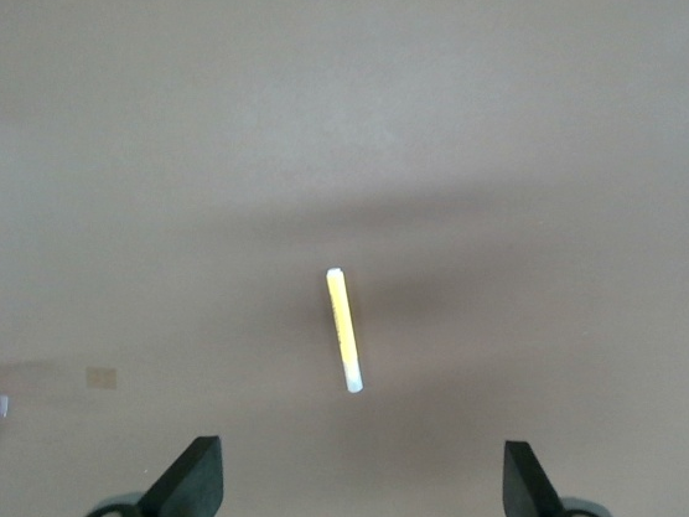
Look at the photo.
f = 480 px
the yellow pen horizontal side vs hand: Left.
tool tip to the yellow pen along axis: 0.33 m.
